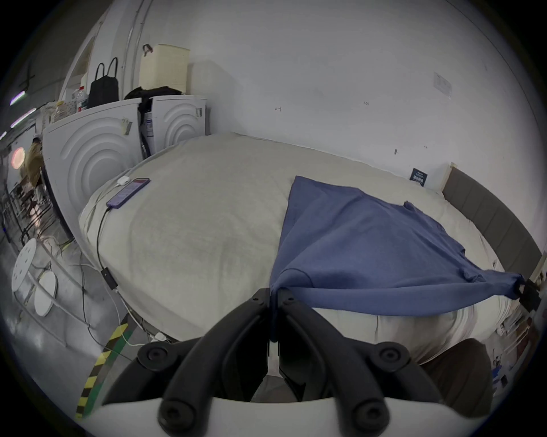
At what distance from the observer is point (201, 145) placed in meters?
0.77

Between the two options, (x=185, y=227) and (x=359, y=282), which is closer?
(x=359, y=282)

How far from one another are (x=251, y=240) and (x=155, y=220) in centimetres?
22.3

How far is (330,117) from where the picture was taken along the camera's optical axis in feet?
3.27

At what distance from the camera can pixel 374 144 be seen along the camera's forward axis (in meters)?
1.00

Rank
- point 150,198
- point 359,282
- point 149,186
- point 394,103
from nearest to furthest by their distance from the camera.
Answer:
point 359,282 → point 150,198 → point 149,186 → point 394,103

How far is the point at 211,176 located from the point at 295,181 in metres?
0.26

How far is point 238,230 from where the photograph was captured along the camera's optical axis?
0.31 meters

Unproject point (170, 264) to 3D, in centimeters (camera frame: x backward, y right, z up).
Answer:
(-23.0, -17.3, -7.7)

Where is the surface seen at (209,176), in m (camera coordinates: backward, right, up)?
(-0.476, -0.204, 0.136)

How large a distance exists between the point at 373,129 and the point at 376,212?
3.224 feet

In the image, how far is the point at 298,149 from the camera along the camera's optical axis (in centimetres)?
94.3

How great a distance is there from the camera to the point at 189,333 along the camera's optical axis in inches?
6.47

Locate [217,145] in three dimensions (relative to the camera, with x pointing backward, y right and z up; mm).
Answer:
(-784, -305, 398)

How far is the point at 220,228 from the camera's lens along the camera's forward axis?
0.999 feet

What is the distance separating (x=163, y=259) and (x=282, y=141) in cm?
121.4

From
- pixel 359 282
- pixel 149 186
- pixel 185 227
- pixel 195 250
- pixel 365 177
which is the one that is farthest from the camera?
pixel 365 177

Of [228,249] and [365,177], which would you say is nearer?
[228,249]

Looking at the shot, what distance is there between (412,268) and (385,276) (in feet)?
0.30

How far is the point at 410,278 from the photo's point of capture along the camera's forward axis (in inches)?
9.01

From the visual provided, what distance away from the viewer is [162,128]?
0.73 metres

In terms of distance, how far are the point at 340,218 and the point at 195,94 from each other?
1.65 m
